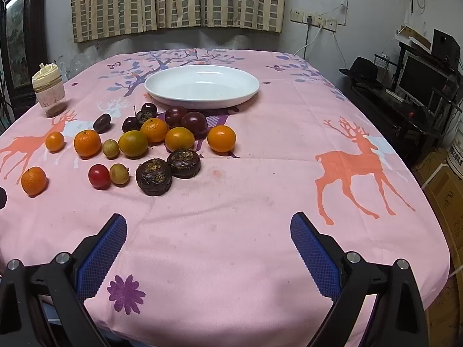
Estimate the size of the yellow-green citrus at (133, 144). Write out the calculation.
Real size ≈ 4.0 cm
Endpoints: (129, 130), (137, 158)
Size in pixels = sqrt((137 - 129)^2 + (158 - 130)^2) = 29 px
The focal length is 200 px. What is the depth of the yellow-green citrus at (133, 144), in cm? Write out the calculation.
Distance = focal length * real size / size in pixels = 200 * 4.0 / 29 = 27.6 cm
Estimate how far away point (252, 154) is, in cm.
28.2
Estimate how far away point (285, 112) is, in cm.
37.7
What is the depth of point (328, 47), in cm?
108.4
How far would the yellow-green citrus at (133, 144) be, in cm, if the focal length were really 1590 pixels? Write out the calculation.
Distance = focal length * real size / size in pixels = 1590 * 4.0 / 29 = 219.3 cm
